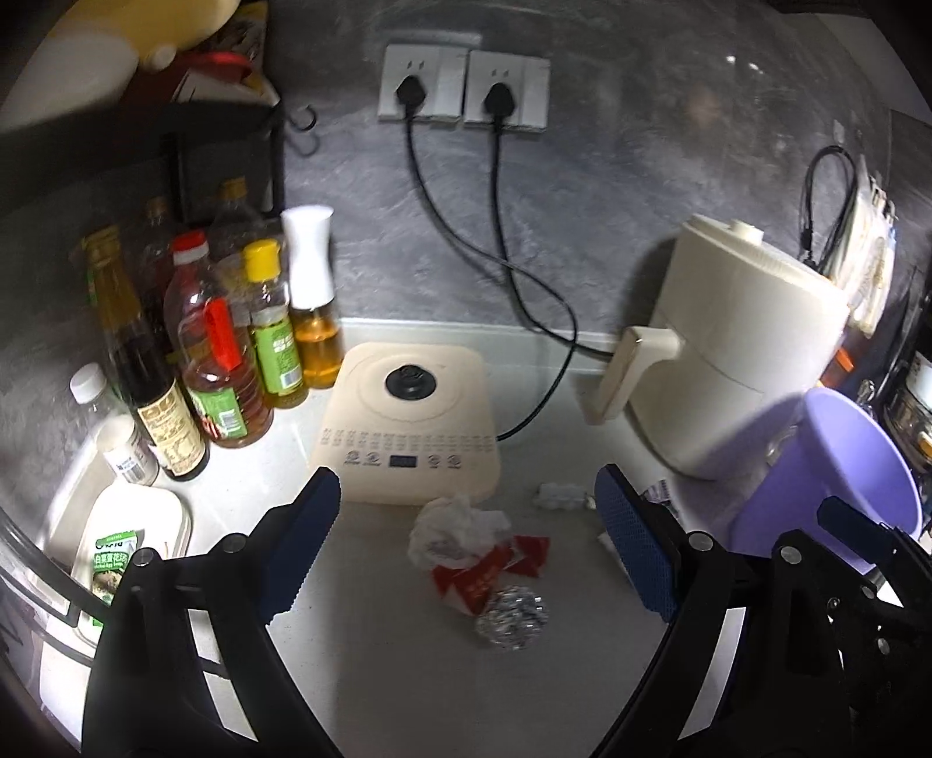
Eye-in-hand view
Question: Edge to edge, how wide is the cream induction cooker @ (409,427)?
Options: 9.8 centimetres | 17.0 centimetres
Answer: 17.0 centimetres

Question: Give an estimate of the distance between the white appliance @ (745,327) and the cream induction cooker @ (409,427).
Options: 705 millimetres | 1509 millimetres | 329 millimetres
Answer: 329 millimetres

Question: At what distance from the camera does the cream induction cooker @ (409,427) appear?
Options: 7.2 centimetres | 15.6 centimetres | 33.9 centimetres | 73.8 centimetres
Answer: 33.9 centimetres

